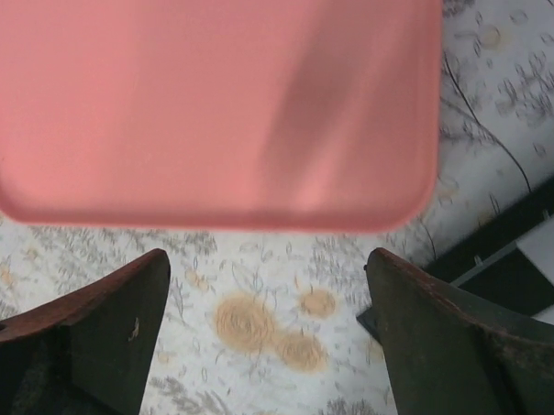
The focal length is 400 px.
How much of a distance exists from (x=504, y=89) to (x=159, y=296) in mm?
181

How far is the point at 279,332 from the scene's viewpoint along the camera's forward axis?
261 mm

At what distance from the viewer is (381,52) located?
0.198 metres

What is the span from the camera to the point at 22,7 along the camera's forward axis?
0.248m

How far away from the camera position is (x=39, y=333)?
0.071 metres

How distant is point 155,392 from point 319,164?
22.6cm

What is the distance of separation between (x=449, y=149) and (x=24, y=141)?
0.911 ft

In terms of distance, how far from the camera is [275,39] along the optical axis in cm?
21.0

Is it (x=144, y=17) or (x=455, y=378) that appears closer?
(x=455, y=378)

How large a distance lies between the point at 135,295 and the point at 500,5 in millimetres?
197

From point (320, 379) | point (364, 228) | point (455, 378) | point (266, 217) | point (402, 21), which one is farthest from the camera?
point (320, 379)

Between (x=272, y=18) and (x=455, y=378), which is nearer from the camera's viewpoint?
(x=455, y=378)

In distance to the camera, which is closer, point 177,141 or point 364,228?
point 364,228

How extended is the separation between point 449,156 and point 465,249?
0.158 ft

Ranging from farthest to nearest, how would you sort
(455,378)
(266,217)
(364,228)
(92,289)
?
(266,217), (364,228), (92,289), (455,378)

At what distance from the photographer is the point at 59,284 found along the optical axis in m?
0.308

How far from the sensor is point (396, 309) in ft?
0.382

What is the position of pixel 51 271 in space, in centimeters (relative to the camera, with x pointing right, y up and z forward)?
(-17.7, -5.0, 30.7)

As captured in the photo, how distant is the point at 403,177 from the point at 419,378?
13.0 centimetres

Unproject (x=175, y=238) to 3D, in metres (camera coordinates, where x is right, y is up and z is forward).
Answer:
(-0.068, -0.021, 0.265)

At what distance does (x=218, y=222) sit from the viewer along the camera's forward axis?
0.248m

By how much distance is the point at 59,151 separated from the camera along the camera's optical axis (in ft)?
0.885

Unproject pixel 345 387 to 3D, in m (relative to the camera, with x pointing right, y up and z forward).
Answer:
(0.044, -0.117, 0.259)
